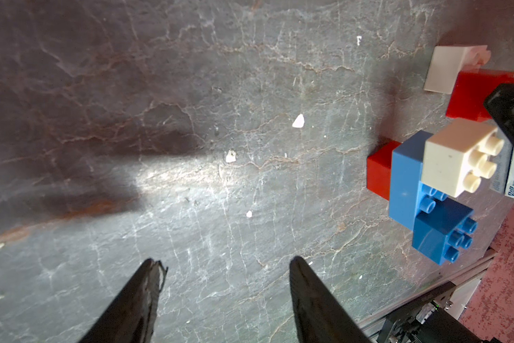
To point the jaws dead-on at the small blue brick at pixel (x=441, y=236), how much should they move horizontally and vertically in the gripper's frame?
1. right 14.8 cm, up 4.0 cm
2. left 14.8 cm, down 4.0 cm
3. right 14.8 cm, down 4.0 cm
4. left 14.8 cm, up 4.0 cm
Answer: 3. right 14.8 cm, down 4.0 cm
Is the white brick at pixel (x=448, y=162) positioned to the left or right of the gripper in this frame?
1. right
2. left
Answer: 1. right
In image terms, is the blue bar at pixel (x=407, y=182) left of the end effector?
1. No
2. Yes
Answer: 1. No
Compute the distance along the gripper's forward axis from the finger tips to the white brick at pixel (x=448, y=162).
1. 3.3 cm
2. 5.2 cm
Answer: 2. 5.2 cm
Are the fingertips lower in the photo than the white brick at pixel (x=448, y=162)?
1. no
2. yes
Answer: 2. yes
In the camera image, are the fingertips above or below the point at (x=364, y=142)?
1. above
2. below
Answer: 2. below
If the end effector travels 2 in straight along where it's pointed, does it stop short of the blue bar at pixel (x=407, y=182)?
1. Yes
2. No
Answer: 1. Yes
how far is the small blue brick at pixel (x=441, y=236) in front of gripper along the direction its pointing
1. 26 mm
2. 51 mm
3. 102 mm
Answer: 2. 51 mm
